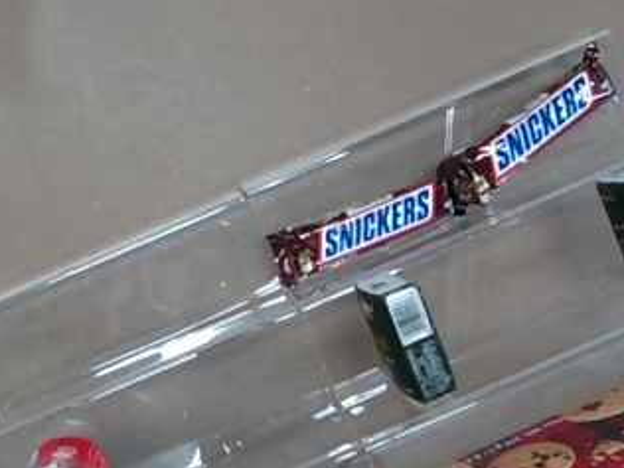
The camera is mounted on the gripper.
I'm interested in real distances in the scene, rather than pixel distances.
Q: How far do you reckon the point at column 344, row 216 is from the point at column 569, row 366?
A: Around 16.3 cm.
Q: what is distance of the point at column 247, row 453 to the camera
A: Around 57.8 cm.
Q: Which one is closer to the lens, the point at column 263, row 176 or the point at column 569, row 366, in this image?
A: The point at column 569, row 366.
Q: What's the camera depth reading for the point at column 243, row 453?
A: Around 57.8 cm.
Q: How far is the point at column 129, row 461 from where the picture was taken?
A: Around 56.9 cm.
